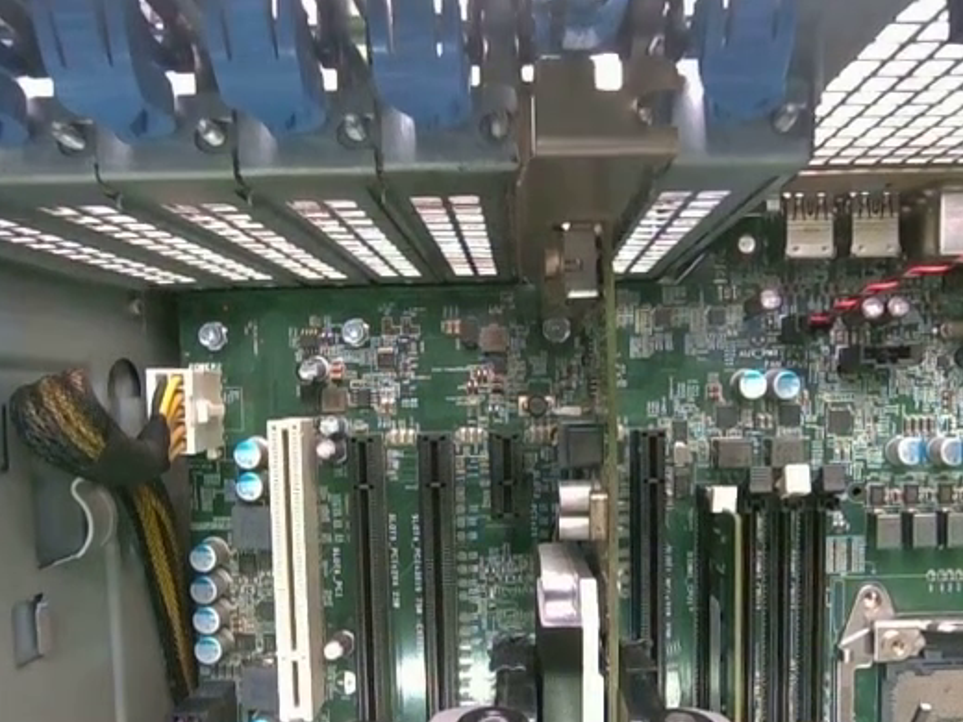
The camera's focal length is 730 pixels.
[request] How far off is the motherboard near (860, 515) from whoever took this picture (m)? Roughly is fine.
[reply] 0.21 meters from the camera.
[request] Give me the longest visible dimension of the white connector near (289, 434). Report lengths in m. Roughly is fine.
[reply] Best guess, 0.09 meters.
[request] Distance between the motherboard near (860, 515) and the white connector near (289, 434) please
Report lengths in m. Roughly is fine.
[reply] About 0.17 meters.
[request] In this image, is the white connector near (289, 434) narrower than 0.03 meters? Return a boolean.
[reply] True
